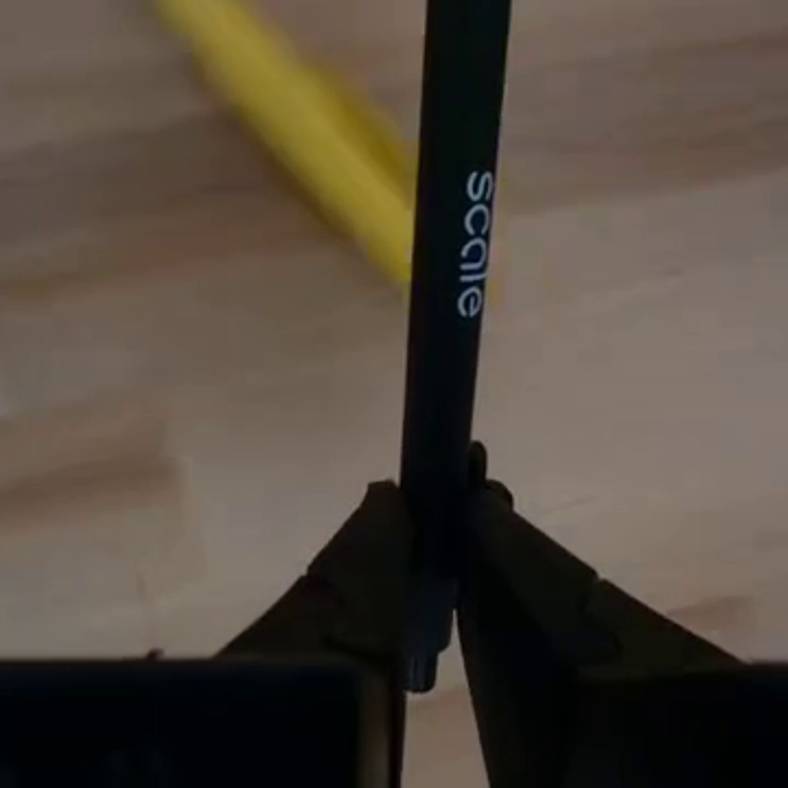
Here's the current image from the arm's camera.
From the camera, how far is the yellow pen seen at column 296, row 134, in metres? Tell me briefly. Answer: Somewhere near 0.121 meters.
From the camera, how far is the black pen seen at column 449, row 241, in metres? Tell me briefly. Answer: Somewhere near 0.083 meters.
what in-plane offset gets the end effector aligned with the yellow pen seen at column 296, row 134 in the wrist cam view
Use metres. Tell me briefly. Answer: Just 0.023 meters left and 0.057 meters up.
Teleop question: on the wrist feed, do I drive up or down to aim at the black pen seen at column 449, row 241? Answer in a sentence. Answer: Go up.
